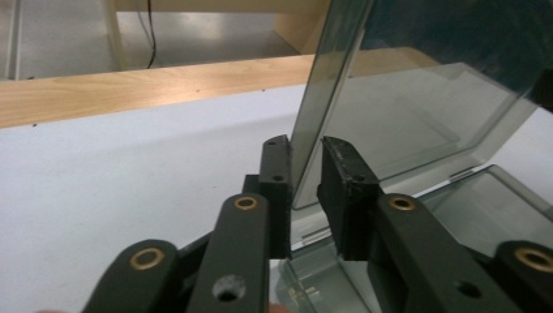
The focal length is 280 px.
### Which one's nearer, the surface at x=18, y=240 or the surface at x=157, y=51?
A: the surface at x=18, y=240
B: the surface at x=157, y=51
A: the surface at x=18, y=240

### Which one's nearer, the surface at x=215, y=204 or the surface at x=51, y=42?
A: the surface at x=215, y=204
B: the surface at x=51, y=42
A: the surface at x=215, y=204

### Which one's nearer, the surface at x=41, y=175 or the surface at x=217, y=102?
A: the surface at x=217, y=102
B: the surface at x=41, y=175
B: the surface at x=41, y=175

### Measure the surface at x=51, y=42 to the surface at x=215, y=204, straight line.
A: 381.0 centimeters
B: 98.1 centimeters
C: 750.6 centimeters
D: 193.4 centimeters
D: 193.4 centimeters

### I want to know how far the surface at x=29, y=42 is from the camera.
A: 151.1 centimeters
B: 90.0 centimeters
A: 151.1 centimeters

